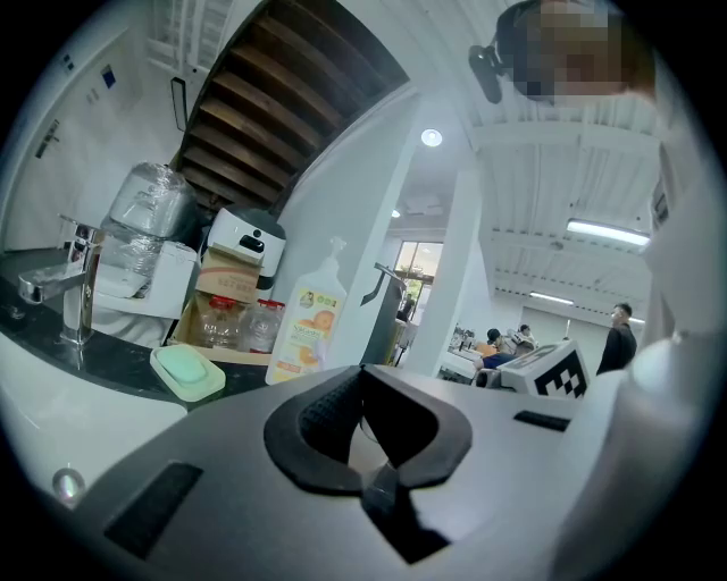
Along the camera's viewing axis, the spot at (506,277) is 3.62 metres out.
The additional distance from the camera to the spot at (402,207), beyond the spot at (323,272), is 2.73 metres.
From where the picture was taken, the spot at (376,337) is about 1.31 metres away.
